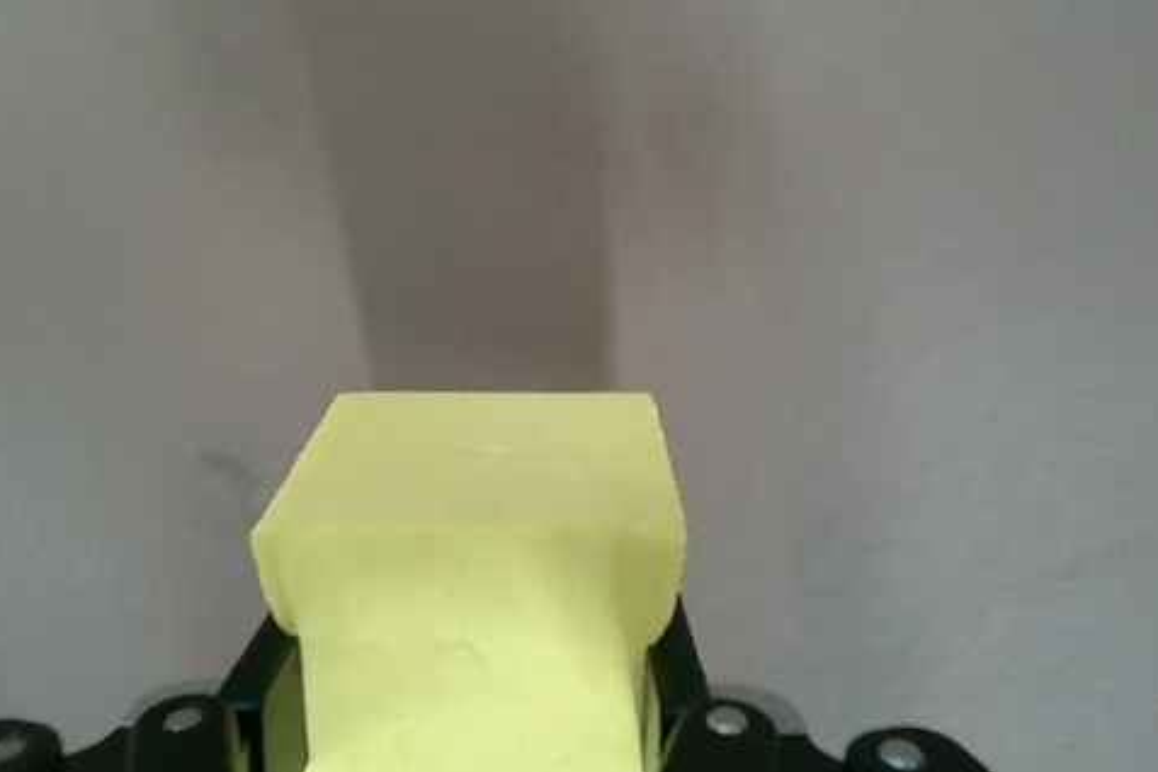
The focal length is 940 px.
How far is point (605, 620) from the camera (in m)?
0.13
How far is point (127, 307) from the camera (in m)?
0.28
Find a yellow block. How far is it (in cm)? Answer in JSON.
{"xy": [469, 554], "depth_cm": 13.4}
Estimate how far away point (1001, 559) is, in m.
0.24
